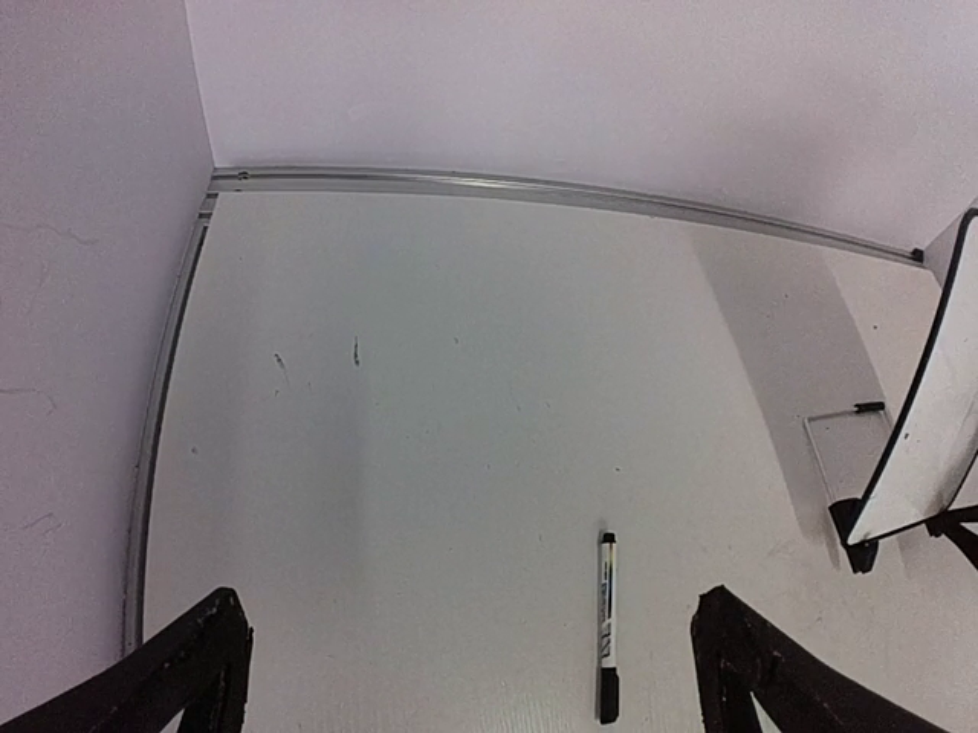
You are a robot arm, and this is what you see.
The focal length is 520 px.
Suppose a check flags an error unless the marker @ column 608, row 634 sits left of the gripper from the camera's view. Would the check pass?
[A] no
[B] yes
[A]
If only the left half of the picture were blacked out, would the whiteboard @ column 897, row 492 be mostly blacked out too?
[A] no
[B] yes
[A]
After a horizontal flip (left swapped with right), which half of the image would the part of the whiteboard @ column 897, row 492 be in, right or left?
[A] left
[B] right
[A]
